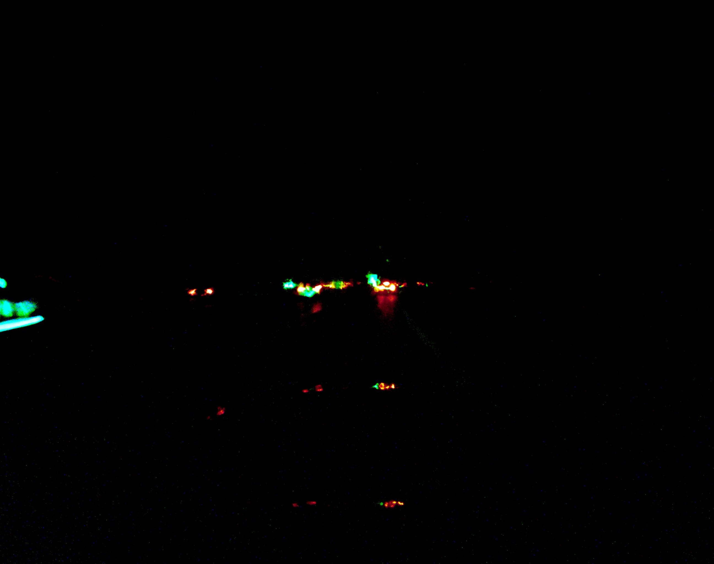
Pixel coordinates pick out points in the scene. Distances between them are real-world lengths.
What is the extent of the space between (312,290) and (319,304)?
10.9 ft

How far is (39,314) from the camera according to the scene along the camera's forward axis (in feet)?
41.3

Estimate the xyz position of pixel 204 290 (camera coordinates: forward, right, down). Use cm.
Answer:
(2004, -1183, 75)

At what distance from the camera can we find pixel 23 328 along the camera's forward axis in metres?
9.46

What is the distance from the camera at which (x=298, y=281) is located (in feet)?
70.6

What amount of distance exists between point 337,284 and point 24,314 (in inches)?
1741

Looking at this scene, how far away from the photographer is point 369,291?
2712 inches

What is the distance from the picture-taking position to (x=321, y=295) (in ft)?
71.4

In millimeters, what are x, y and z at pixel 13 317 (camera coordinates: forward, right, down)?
(11545, -15081, 1582)

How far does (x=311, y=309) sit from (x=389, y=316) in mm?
5336

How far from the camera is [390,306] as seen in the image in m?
16.5

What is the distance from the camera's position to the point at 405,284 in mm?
54902

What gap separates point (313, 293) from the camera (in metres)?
21.5

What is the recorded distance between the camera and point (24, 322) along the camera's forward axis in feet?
37.4

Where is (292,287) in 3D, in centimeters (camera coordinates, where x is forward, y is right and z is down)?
(2157, -561, 58)
